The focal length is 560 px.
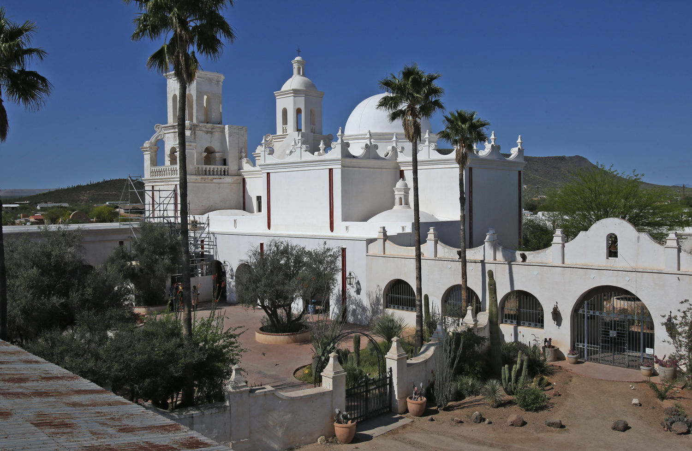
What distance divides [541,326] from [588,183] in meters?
11.5

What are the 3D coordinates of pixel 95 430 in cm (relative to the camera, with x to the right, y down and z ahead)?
(-237, 195, 530)

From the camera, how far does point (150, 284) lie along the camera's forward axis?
82.0ft

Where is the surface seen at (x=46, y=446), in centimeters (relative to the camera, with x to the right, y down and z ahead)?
(-250, 184, 466)

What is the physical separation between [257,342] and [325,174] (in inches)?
351

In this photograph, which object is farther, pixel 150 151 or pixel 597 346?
pixel 150 151

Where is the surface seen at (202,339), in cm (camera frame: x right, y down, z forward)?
(-303, 241, 1180)

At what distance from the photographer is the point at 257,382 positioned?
1537cm

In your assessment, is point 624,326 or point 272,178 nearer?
point 624,326

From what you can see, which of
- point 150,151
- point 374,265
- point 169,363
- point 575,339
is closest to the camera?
point 169,363

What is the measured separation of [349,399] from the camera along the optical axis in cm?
1322

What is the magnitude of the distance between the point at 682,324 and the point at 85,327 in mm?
15087

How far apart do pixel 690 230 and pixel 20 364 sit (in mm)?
36000

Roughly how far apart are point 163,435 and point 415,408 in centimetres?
946

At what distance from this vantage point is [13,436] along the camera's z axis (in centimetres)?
481

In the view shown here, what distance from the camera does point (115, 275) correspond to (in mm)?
16109

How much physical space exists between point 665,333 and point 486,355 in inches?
201

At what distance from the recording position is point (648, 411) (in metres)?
13.7

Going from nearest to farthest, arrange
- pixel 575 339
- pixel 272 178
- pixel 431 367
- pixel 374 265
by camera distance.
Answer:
pixel 431 367
pixel 575 339
pixel 374 265
pixel 272 178

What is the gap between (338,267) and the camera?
2311 centimetres

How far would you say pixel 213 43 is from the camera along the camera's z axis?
12531mm

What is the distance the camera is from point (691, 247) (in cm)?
2809

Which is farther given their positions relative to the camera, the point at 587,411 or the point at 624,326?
the point at 624,326
